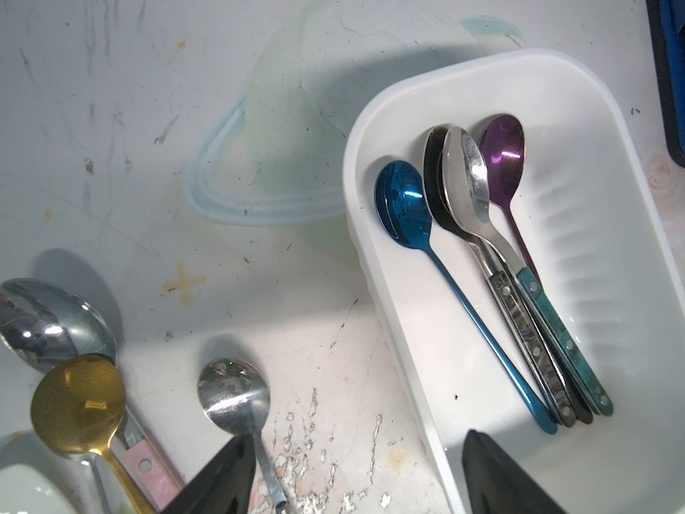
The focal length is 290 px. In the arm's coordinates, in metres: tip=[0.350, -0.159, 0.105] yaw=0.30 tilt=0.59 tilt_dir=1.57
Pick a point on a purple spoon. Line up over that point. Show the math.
Purple spoon: at (503, 136)
Where the gripper would land: (333, 366)
Offset right in the picture ≈ 0.109 m
Offset up in the picture ≈ 0.139 m
Picture right, in the arm's axes = (cos(yaw), sin(yaw)) = (cos(0.30), sin(0.30)) = (0.955, 0.296)
Picture up, in the arm's axes = (-sin(yaw), cos(yaw)) = (-0.296, 0.955)
Move = offset right * picture right + offset up * picture up = 0.109 * (0.955, 0.296) + 0.139 * (-0.296, 0.955) = (0.063, 0.165) m
Target = tip + move = (0.350, -0.159) + (0.063, 0.165) = (0.413, 0.006) m
Length of the move = sqrt(0.063^2 + 0.165^2) = 0.177 m
Already lined up (within 0.02 m)? 0.177 >= 0.02, so no
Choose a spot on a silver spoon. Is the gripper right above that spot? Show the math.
Silver spoon: at (232, 388)
Where the gripper would land: (333, 366)
Offset right in the picture ≈ -0.057 m
Offset up in the picture ≈ -0.003 m
Picture right, in the arm's axes = (cos(yaw), sin(yaw)) = (cos(0.30), sin(0.30)) = (0.955, 0.296)
Picture up, in the arm's axes = (-sin(yaw), cos(yaw)) = (-0.296, 0.955)
Move = offset right * picture right + offset up * picture up = -0.057 * (0.955, 0.296) + (-0.003) * (-0.296, 0.955) = (-0.054, -0.020) m
Target = tip + move = (0.350, -0.159) + (-0.054, -0.020) = (0.296, -0.179) m
Length of the move = sqrt((-0.054)^2 + (-0.020)^2) = 0.058 m
Lined up (within 0.02 m)? 0.058 >= 0.02, so no
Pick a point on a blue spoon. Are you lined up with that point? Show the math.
Blue spoon: at (403, 211)
Where the gripper would land: (333, 366)
Offset right in the picture ≈ 0.040 m
Offset up in the picture ≈ 0.090 m
Picture right, in the arm's axes = (cos(yaw), sin(yaw)) = (cos(0.30), sin(0.30)) = (0.955, 0.296)
Picture up, in the arm's axes = (-sin(yaw), cos(yaw)) = (-0.296, 0.955)
Move = offset right * picture right + offset up * picture up = 0.040 * (0.955, 0.296) + 0.090 * (-0.296, 0.955) = (0.012, 0.098) m
Target = tip + move = (0.350, -0.159) + (0.012, 0.098) = (0.362, -0.061) m
Length of the move = sqrt(0.012^2 + 0.098^2) = 0.099 m
Lined up (within 0.02 m)? 0.099 >= 0.02, so no
